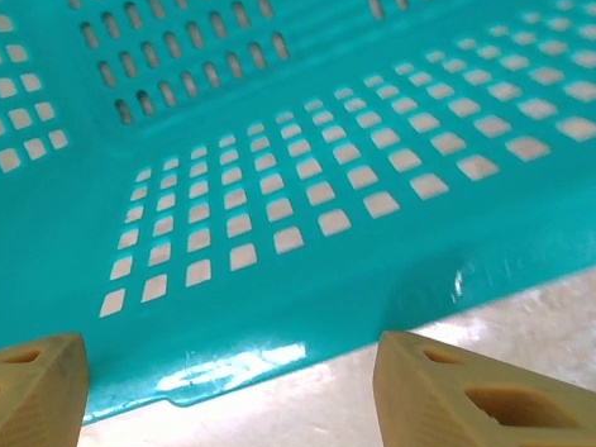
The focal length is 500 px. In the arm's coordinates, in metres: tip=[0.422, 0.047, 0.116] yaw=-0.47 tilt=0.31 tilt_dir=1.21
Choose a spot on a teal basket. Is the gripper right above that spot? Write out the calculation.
Teal basket: at (227, 127)
Spot straight below the gripper: (233, 339)
Gap right in the picture ≈ -0.007 m
Gap up in the picture ≈ 0.036 m
Picture right, in the arm's axes = (cos(yaw), sin(yaw)) = (cos(-0.47), sin(-0.47)) = (0.892, -0.453)
Picture up, in the arm's axes = (-sin(yaw), cos(yaw)) = (0.453, 0.892)
Move = gap right · picture right + gap up · picture up = -0.007 · (0.892, -0.453) + 0.036 · (0.453, 0.892) = (0.010, 0.035) m
Target = tip + move = (0.422, 0.047) + (0.010, 0.035) = (0.432, 0.082) m
Length of the move = √(0.010² + 0.035²) = 0.036 m
Lined up (within 0.02 m)? 0.036 ≥ 0.02, so no
